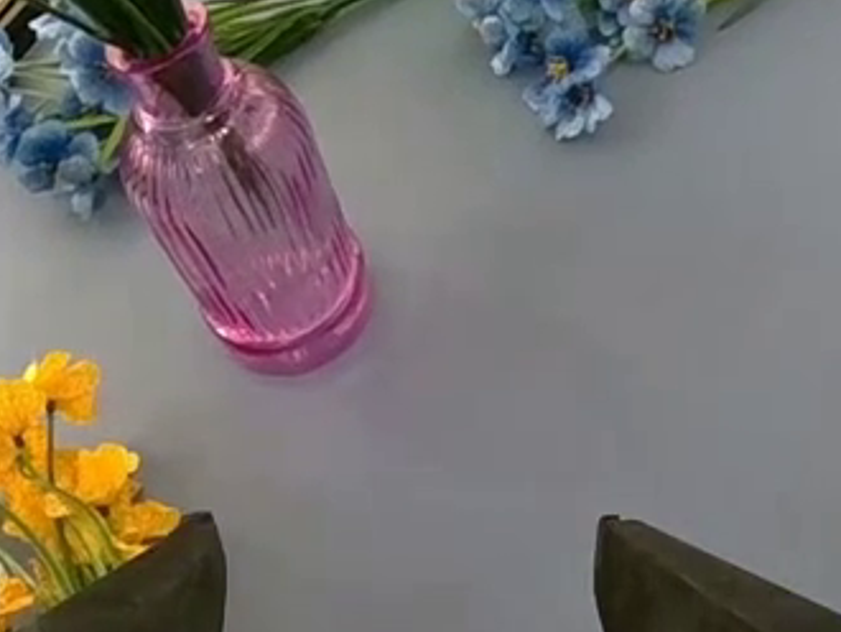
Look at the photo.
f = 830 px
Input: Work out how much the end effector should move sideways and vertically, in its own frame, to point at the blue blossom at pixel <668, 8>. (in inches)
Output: It's 5in right and 4in up in the gripper's frame.
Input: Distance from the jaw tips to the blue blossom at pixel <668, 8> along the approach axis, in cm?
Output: 26cm or so.
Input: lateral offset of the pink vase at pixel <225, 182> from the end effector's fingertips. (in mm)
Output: Close to 43mm left.
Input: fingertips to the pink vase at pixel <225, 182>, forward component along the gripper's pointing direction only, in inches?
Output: 6in in the pointing direction.
